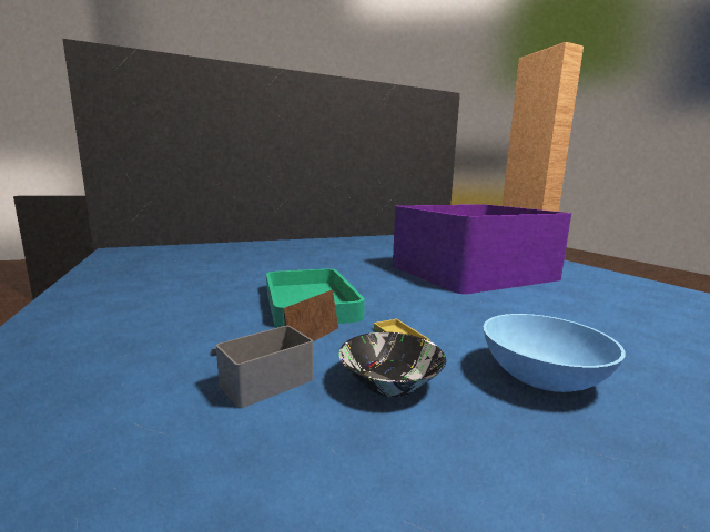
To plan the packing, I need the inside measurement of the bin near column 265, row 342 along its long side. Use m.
Roughly 0.078 m.

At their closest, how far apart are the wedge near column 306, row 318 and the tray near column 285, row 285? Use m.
Roughly 0.008 m.

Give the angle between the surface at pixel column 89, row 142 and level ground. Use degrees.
Roughly 90°.

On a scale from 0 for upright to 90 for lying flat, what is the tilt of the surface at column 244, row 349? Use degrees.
Roughly 0°.

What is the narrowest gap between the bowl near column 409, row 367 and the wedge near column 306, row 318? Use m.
Roughly 0.077 m.

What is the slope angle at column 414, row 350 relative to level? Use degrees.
Roughly 50°.

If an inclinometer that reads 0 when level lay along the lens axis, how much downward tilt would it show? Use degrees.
Roughly 14°.

